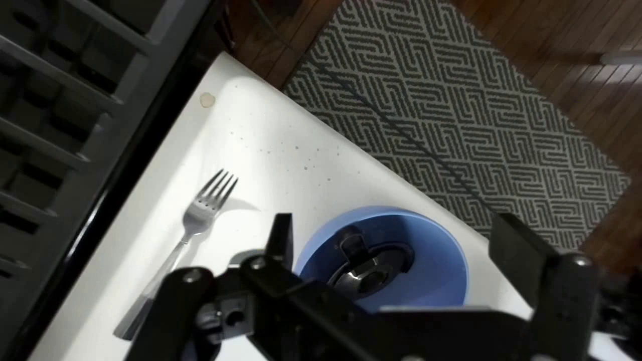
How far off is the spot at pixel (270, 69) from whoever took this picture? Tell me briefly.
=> Close to 1217 millimeters.
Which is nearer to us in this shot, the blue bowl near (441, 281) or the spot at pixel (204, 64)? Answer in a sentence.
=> The spot at pixel (204, 64) is nearer the lens.
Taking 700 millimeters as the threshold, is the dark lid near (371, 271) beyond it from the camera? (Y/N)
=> N
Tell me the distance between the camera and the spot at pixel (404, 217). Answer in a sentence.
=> It's about 331 millimeters away.
